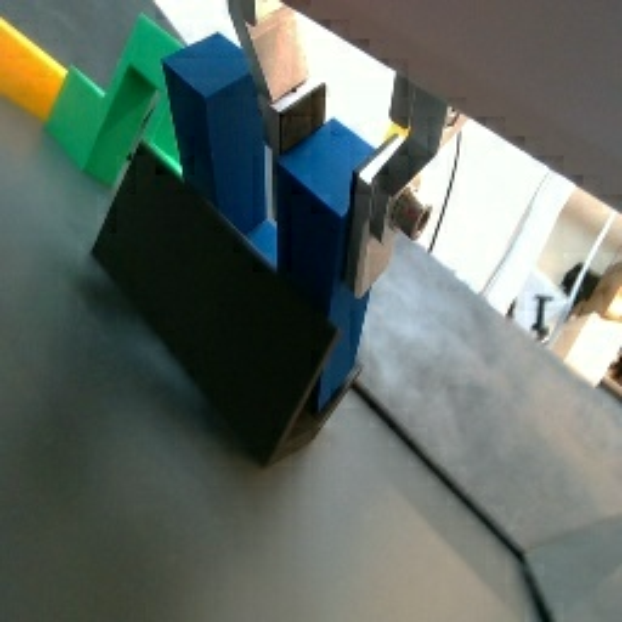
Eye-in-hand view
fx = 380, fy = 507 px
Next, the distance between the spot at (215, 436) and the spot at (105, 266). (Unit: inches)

3.6 in

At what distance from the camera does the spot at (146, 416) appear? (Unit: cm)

12.0 cm

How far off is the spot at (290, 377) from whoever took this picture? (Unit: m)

0.145 m

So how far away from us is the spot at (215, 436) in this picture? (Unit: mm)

139 mm

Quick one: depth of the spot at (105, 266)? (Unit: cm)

18.0 cm

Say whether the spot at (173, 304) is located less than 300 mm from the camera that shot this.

yes

